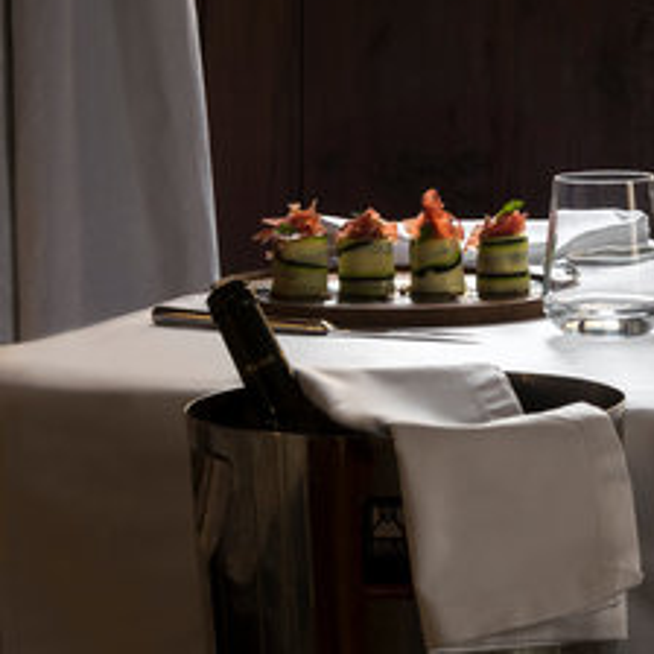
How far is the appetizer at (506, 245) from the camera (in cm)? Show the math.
Edges: (505, 204), (510, 300)
Physical size: about 6.8 cm
Size in the image = sqrt((510 - 505)^2 + (300 - 204)^2) = 96 px
Focal length: about 4830 px
Distance from the camera = focal length * physical size / size in the image = 4830 * 6.8 / 96 = 342.1 cm
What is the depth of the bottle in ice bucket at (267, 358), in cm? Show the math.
Edges: (215, 284), (307, 433)
Physical size: about 8.9 cm
Size in the image = sqrt((307 - 215)^2 + (433 - 284)^2) = 175 px
Distance from the camera = focal length * physical size / size in the image = 4830 * 8.9 / 175 = 245.6 cm
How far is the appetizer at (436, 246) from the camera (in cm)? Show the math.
Edges: (433, 189), (437, 302)
Physical size: about 7.9 cm
Size in the image = sqrt((437 - 433)^2 + (302 - 189)^2) = 113 px
Distance from the camera = focal length * physical size / size in the image = 4830 * 7.9 / 113 = 337.7 cm
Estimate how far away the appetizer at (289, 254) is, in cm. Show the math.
Edges: (294, 203), (294, 304)
Physical size: about 7.1 cm
Size in the image = 304 - 203 = 101 px
Distance from the camera = focal length * physical size / size in the image = 4830 * 7.1 / 101 = 339.5 cm
